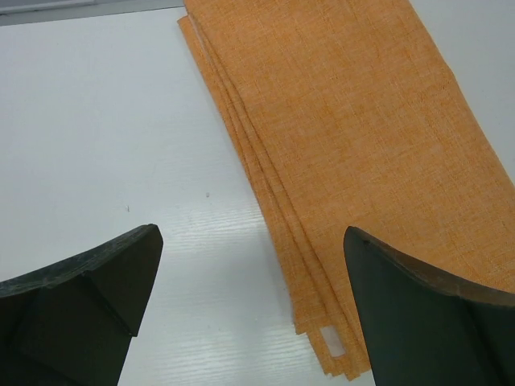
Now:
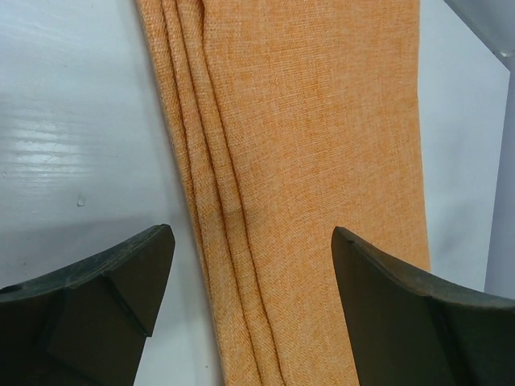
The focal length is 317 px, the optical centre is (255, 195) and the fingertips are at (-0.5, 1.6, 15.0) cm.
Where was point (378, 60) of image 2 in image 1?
[387, 71]
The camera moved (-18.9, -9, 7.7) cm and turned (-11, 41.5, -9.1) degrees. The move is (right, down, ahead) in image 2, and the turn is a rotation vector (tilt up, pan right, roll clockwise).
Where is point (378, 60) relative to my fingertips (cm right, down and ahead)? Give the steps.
In image 1: (387, 71)
Lens distortion: small
With the camera's turn undone = (387, 71) rotated by (11, -41.5, 9.1) degrees = (172, 6)
Shift in x = 172 - 378 = -206 px
Pixels from centre = 172 - 255 = -83 px
Depth = (focal length * move right - pixels from centre * move ahead) / shift = (317 * (-18.9) - (-83) * 7.7) / (-206) = (-5991.3 - (-639.1)) / (-206) = -5352.2 / (-206) = 26.0 cm
Right of the camera: about 10.4 cm
Down from the camera: about -11.3 cm
From the fingertips = (right, down, depth) - fingertips = (10.4, -11.3, 26.0) - (-0.5, 1.6, 15.0) = (10.9, -12.9, 11.0) cm
Would the fingertips close on that exact spot? no
